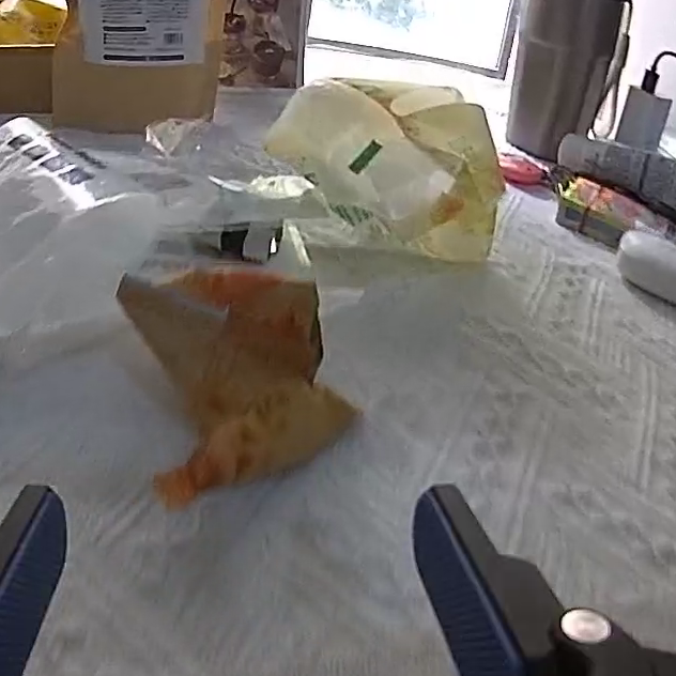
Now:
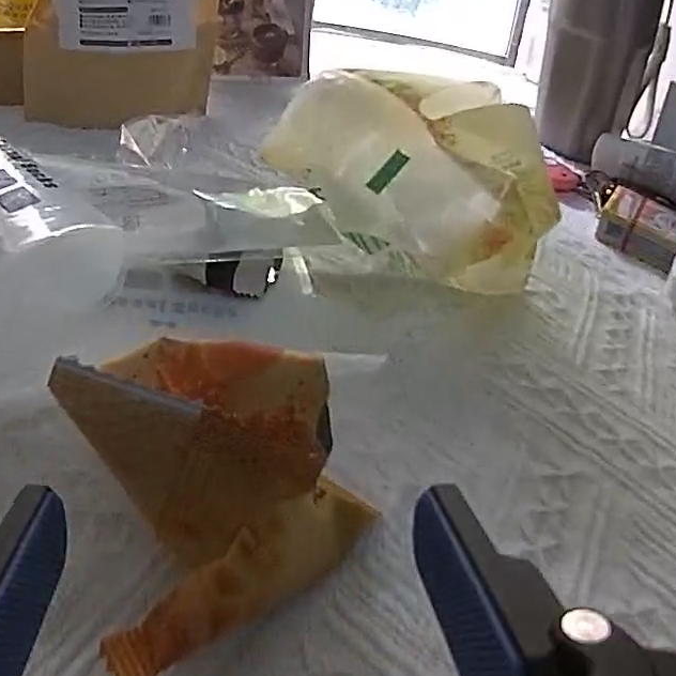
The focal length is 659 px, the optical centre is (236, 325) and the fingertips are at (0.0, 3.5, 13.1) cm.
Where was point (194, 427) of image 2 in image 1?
[221, 327]
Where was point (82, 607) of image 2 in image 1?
[134, 470]
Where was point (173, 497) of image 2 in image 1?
[206, 379]
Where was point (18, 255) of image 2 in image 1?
[78, 217]
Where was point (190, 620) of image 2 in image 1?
[221, 459]
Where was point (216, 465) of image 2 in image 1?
[237, 357]
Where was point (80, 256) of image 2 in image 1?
[126, 220]
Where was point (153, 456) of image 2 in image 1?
[191, 349]
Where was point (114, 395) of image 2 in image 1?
[164, 301]
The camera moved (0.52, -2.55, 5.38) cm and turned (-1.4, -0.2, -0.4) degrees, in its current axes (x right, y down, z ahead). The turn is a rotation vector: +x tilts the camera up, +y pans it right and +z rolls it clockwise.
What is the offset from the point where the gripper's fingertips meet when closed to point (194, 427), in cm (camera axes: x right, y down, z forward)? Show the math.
Same point in image 1: (221, 327)
Lens distortion: small
Without the rotation = (221, 327) rotated by (1.4, 0.2, 0.4) degrees = (223, 311)
Disparity in y = 311 − 427 = -116 px
Pixels from centre = 311 − 325 = -14 px
Depth = (focal length × move down − pixels from centre × move ahead) ÷ disparity = (659 × (-2.55) − (-14) × 5.38) ÷ (-116) = (-1680.45 − (-75.32)) ÷ (-116) = -1605.13 ÷ (-116) = 13.8 cm
Right of the camera = (x − centre x) × depth ÷ focal length = (194 − 236) × 13.8 ÷ 659 = -0.9 cm
Down from the camera = (y − centre y) × depth ÷ focal length = (427 − 325) × 13.8 ÷ 659 = 2.1 cm
From the fingertips = (right, down, depth) − fingertips = (-0.9, 2.1, 13.8) − (0.0, 3.5, 13.1) = (-0.9, -1.4, 0.7) cm
Between the fingers? maybe
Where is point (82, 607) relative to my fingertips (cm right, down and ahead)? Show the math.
Same point in image 1: (134, 470)
Lens distortion: too large to triangulate
Estimated depth ≈ 14.1 cm
Right of the camera ≈ -3.6 cm
Down from the camera ≈ 6.6 cm
From the fingertips = (right, down, depth) − fingertips = (-3.6, 6.6, 14.1) − (0.0, 3.5, 13.1) = (-3.6, 3.1, 1.0) cm
Between the fingers? no
